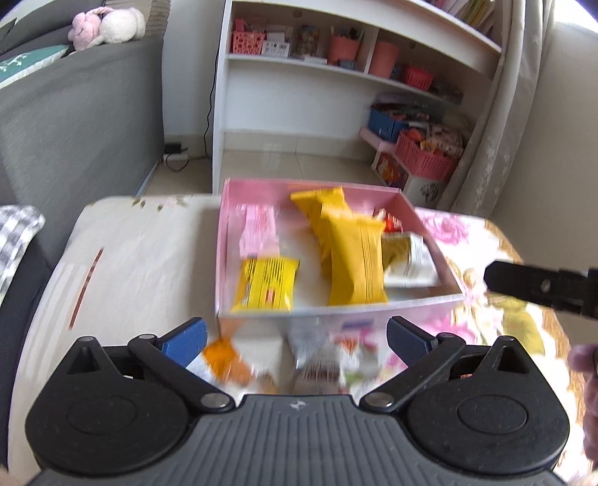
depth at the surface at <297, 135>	1175 mm
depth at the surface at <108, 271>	261 mm
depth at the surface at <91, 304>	230 mm
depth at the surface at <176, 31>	700 mm
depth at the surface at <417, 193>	1022 mm
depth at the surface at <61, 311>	214 mm
